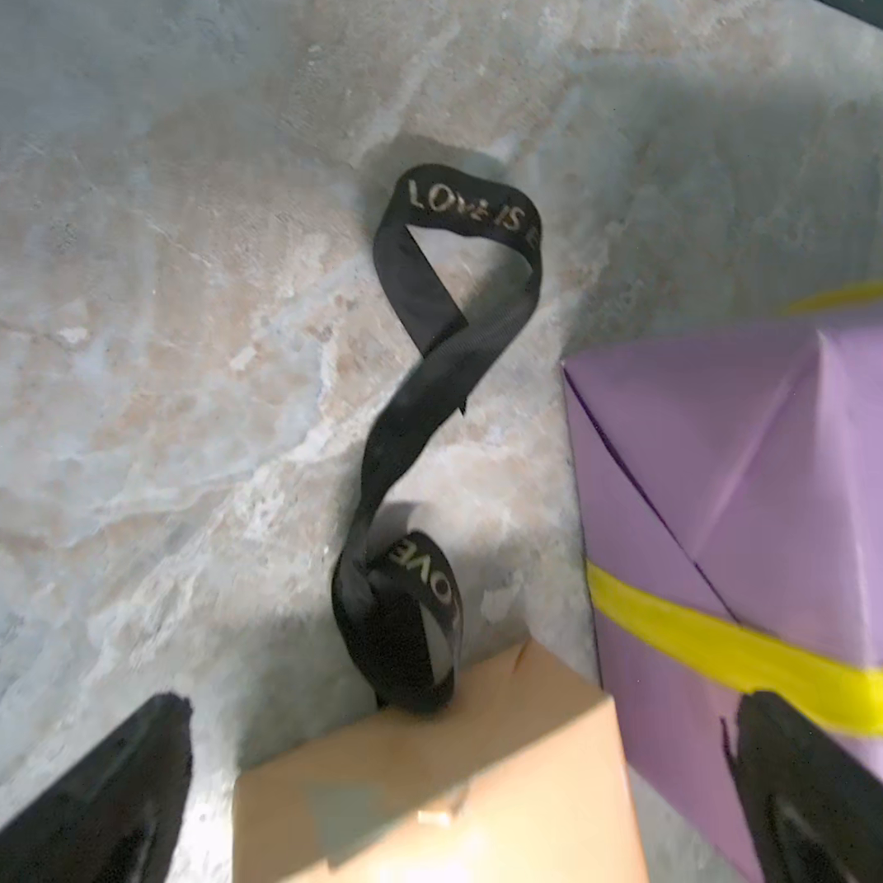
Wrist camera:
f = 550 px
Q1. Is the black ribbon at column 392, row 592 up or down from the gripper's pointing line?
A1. down

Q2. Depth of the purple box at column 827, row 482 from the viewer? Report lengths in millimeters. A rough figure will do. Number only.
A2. 140

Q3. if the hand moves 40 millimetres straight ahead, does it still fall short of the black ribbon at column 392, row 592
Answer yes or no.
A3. yes

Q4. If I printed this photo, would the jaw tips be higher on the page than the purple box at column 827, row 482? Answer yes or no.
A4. no

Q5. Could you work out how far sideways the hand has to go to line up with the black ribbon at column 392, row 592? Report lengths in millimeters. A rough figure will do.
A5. left by 26

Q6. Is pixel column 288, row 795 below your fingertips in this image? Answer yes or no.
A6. yes

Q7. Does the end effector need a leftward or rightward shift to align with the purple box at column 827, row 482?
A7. right

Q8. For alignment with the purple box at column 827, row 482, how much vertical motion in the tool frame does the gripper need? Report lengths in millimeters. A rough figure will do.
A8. up by 7

